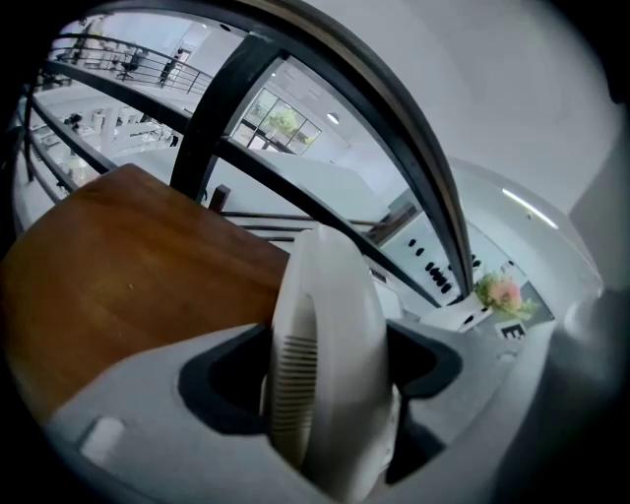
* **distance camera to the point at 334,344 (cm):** 7
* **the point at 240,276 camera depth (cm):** 18
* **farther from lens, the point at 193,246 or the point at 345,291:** point at 193,246
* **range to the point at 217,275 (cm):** 16
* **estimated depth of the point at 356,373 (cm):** 6
